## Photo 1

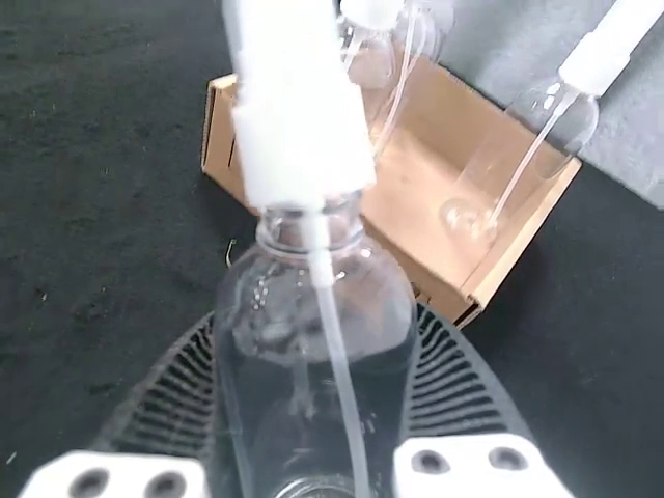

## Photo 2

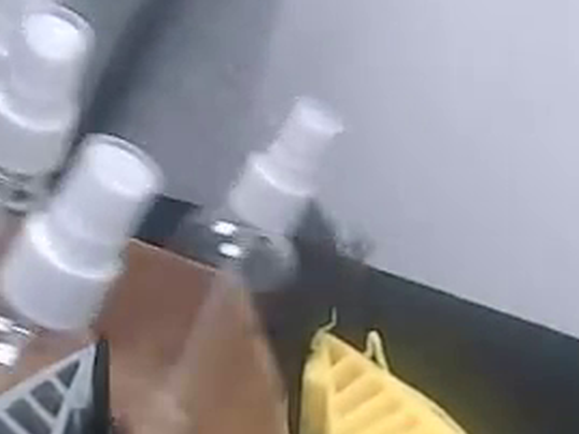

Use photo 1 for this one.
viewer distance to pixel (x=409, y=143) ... 32 cm
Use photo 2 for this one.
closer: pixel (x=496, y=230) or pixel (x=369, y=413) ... Pixel (x=369, y=413)
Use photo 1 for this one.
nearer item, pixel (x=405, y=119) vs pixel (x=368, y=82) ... Pixel (x=368, y=82)
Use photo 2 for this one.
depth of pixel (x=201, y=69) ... 54 cm
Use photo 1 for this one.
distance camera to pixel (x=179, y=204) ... 23 cm
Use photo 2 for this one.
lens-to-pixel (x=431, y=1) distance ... 130 cm
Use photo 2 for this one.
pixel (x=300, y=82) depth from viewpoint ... 156 cm
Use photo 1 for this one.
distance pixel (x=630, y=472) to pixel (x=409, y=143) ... 22 cm
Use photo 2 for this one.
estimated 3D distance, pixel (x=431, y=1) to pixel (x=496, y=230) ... 34 cm
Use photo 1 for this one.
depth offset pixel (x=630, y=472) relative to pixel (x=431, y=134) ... -10 cm
